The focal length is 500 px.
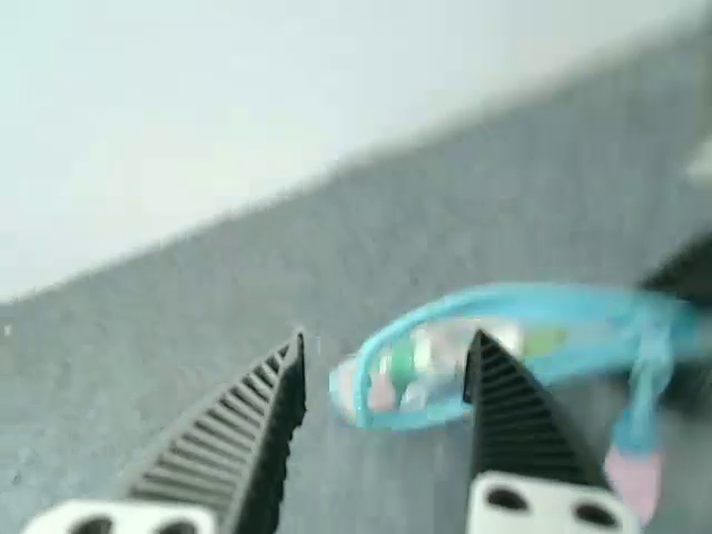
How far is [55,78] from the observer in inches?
16.90

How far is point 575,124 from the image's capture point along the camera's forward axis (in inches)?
16.48

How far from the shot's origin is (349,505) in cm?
30.3

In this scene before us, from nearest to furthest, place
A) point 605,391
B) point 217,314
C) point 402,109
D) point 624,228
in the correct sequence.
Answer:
point 605,391 < point 624,228 < point 217,314 < point 402,109

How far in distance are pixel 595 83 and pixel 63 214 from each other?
1.693 feet

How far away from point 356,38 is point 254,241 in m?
0.213

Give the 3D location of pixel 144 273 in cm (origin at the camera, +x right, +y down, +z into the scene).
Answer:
(-20.0, 0.3, 48.1)

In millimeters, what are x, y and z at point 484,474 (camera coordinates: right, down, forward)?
(20, 32, 79)

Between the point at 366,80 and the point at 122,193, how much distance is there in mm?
269

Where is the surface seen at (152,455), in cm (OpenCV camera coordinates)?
(-3.4, 3.1, 8.5)

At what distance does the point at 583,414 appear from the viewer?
0.296 meters

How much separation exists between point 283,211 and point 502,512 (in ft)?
1.364

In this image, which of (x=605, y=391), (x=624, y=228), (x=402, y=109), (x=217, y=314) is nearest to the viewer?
(x=605, y=391)

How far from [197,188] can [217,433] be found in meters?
0.459

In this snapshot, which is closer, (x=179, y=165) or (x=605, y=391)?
(x=605, y=391)

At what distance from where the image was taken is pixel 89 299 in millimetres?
480

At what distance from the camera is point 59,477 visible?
0.369 m

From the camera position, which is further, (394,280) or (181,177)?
(181,177)

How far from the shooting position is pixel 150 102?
46.2cm

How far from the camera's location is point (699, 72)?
1.344ft

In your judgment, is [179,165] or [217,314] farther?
[179,165]

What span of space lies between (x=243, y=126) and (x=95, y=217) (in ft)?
0.582

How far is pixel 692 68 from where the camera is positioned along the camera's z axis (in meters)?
0.414
